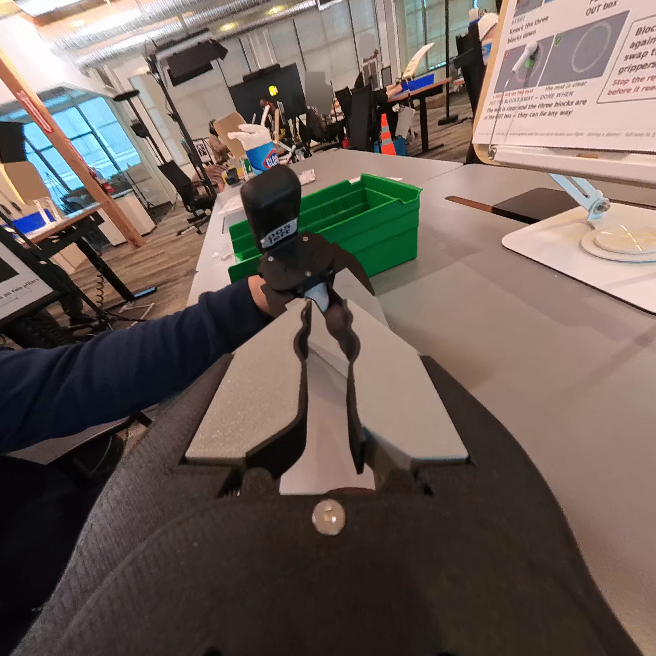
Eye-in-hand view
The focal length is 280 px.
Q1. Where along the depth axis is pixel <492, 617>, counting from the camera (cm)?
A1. About 3.9 cm from the camera.

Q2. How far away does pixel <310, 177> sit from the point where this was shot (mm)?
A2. The camera is 1164 mm from pixel <310, 177>.

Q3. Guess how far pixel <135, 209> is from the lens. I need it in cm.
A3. Around 482.4 cm.

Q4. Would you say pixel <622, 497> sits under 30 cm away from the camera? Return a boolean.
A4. true

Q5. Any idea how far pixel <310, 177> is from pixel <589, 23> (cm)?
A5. My estimate is 105.5 cm.

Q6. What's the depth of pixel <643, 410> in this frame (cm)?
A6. Around 19.4 cm.

